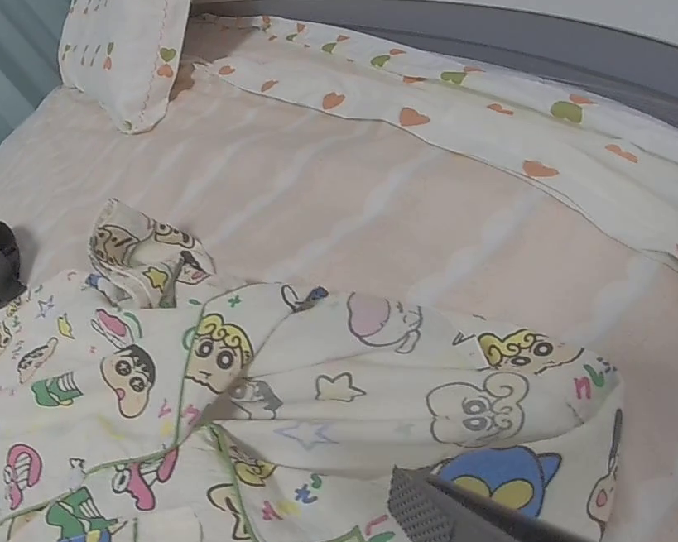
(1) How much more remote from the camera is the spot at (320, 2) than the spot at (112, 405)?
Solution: 293mm
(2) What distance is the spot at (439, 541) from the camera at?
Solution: 83mm
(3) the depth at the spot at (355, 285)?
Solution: 271mm
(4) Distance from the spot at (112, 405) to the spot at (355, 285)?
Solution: 172mm
